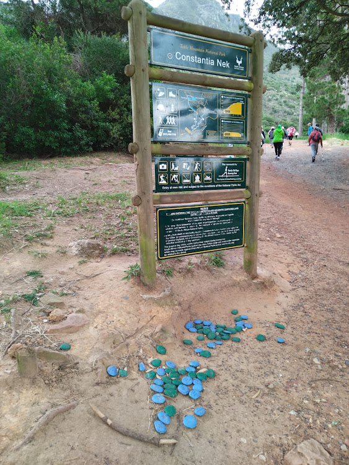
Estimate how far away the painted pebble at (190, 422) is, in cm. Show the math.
Endpoints: (182, 422), (197, 422)
Actual span ≈ 10.7 cm
Apparent span = 197 − 182 = 15 px
Focal length ≈ 300 px
Depth = focal length × actual span / apparent span = 300 × 10.7 / 15 = 214.0 cm
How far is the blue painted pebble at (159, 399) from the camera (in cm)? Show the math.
Endpoints: (151, 398), (165, 398)
Actual span ≈ 11.1 cm
Apparent span = 165 − 151 = 14 px
Depth = focal length × actual span / apparent span = 300 × 11.1 / 14 = 237.9 cm
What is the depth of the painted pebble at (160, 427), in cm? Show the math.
Endpoints: (159, 420), (159, 434)
Actual span ≈ 9.4 cm
Apparent span = 434 − 420 = 14 px
Depth = focal length × actual span / apparent span = 300 × 9.4 / 14 = 201.4 cm
